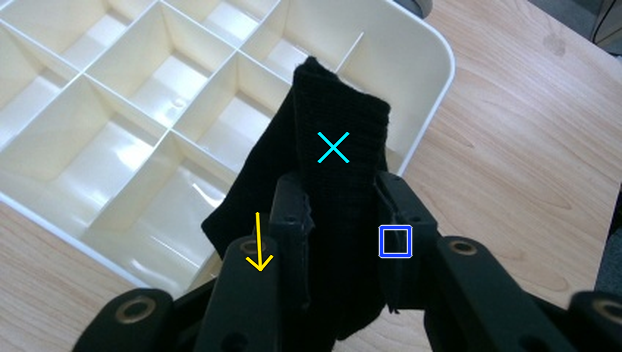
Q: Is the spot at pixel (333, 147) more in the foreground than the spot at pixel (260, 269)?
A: nope
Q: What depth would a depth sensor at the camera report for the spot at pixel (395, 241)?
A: 7.4 cm
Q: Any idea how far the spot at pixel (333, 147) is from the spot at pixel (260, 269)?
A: 3.6 cm
